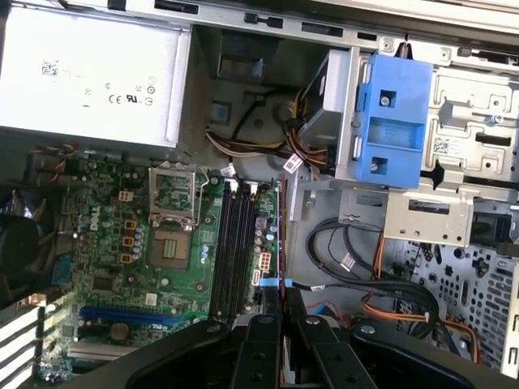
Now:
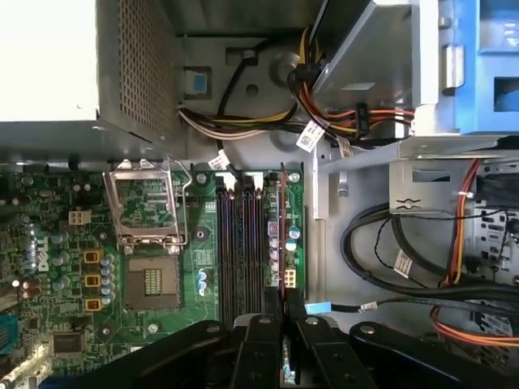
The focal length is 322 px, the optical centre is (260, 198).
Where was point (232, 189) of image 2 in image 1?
[235, 191]
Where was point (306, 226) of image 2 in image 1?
[283, 225]
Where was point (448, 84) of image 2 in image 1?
[354, 155]
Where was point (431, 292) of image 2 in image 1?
[362, 282]
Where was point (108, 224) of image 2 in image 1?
[143, 203]
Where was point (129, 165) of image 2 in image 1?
[168, 166]
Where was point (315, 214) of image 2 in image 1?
[291, 217]
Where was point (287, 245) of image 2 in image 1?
[267, 236]
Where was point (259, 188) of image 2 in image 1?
[254, 193]
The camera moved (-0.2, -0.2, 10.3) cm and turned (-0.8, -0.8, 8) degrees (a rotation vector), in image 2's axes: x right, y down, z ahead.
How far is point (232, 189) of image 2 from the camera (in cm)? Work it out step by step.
In image 1: (235, 191)
Lens distortion: small
With the camera's turn undone = (235, 191) rotated by (0.8, 0.8, -8) degrees = (238, 190)
Shift in x = 238 − 232 = 6 px, too small to triangulate
Estimated depth ≈ 23.7 cm
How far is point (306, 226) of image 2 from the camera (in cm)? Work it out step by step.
In image 1: (283, 225)
Lens distortion: small
With the camera's turn undone = (283, 225) rotated by (0.8, 0.8, -8) degrees = (291, 217)
Shift in x = 291 − 306 = -15 px
Pixels from centre = 291 − 260 = 31 px
Depth = (focal length × move right − pixels from centre × move ahead) ÷ shift = (322 × (-0.2) − 31 × 10.3) ÷ (-15) = (-64.4 − 319.3) ÷ (-15) = -383.7 ÷ (-15) = 25.6 cm
